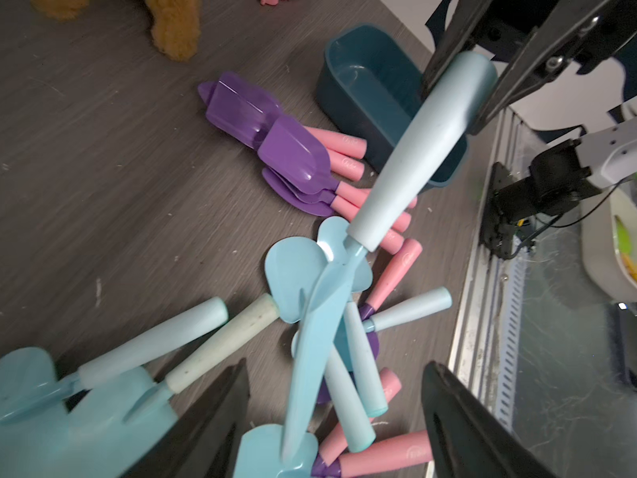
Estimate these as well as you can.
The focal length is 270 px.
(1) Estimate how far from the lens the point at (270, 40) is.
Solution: Approximately 39.0 centimeters
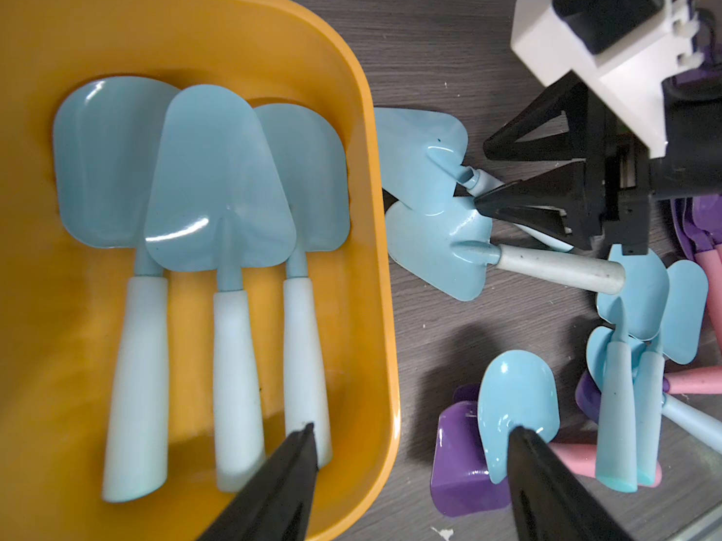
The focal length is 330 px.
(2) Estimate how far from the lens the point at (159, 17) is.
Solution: Approximately 15.7 centimeters
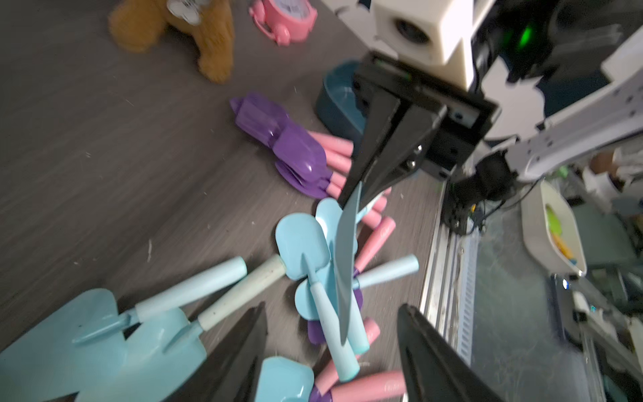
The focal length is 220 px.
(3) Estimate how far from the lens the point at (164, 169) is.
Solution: Approximately 28.3 centimeters
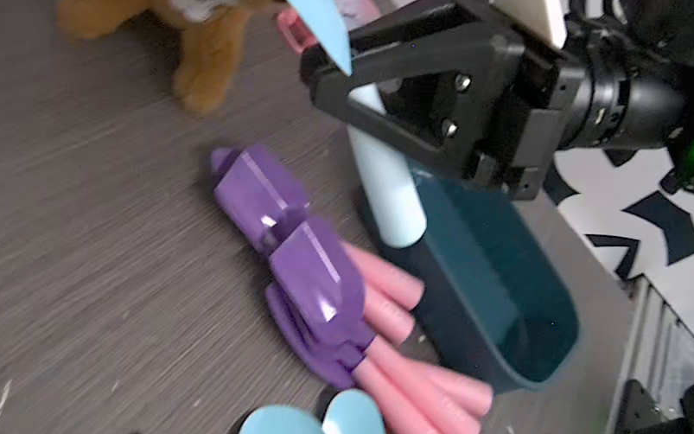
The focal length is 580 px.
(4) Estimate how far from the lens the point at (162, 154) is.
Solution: Approximately 45.5 centimeters
